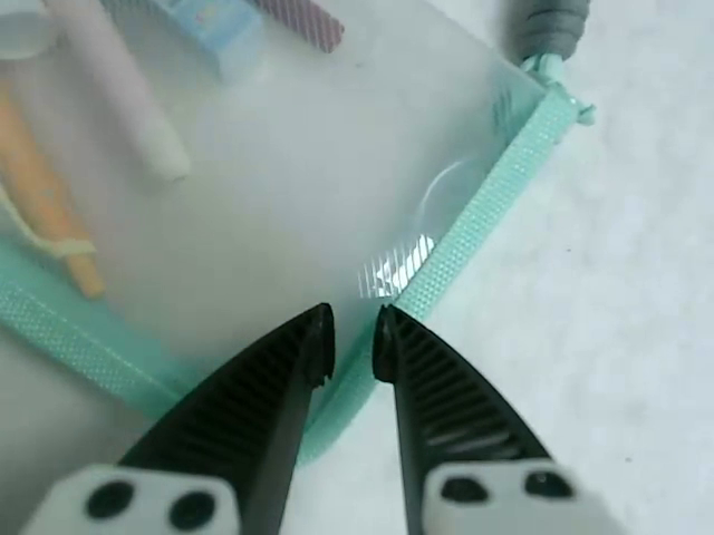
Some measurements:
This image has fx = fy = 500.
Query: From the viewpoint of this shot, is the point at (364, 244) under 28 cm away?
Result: Yes.
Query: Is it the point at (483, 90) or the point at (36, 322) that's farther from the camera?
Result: The point at (483, 90) sits farther back.
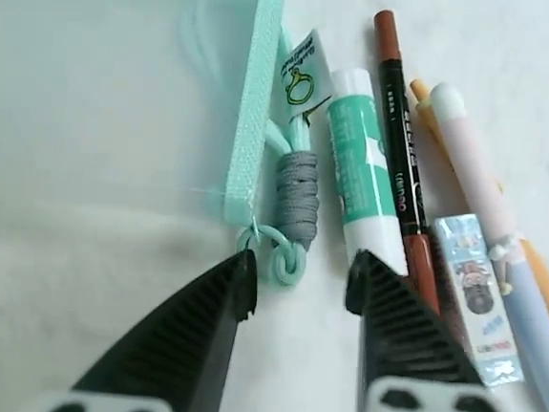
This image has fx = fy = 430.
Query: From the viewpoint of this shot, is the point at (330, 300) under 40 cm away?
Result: Yes.
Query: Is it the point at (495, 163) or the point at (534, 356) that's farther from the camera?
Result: The point at (495, 163) sits farther back.
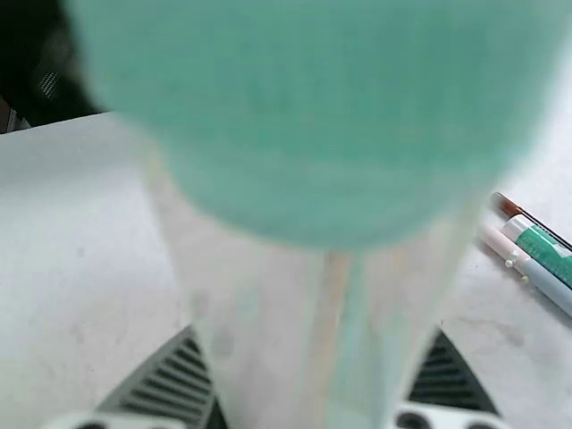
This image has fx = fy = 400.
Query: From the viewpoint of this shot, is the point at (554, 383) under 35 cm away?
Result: Yes.
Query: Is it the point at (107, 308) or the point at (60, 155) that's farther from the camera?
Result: The point at (60, 155) sits farther back.
